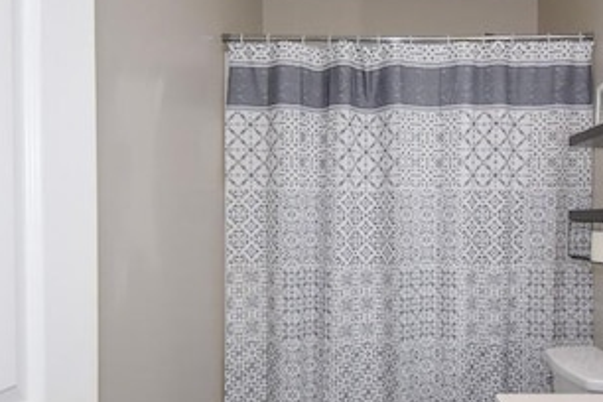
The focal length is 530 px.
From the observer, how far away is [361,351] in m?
2.06

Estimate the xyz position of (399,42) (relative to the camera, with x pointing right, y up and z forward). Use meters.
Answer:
(0.40, 0.62, 2.11)

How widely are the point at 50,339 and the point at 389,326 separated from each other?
5.08 feet

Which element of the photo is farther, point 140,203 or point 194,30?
point 194,30

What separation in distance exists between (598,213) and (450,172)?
1.98ft

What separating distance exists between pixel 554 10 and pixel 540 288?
133 centimetres

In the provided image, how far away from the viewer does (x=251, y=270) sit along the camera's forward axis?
2.16 meters

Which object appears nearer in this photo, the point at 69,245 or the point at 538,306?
the point at 69,245

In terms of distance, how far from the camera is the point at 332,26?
9.13 ft

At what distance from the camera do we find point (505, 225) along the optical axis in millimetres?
1974

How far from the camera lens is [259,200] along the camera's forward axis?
217 cm

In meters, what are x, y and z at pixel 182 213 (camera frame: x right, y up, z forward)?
(-0.37, -0.05, 1.81)

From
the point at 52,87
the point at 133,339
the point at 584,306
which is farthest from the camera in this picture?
the point at 584,306

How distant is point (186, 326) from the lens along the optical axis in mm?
1814

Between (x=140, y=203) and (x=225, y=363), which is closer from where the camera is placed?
(x=140, y=203)

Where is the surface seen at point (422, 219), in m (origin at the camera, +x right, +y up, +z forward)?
(0.48, -0.08, 2.04)

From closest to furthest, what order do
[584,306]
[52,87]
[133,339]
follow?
[52,87], [133,339], [584,306]

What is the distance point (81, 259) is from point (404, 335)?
4.94 feet

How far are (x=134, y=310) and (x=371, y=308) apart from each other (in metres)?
0.94

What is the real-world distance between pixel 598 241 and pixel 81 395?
1.51 metres

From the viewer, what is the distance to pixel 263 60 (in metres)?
2.22

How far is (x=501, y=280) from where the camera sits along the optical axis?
77.6 inches

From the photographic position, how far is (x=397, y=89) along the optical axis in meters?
2.09
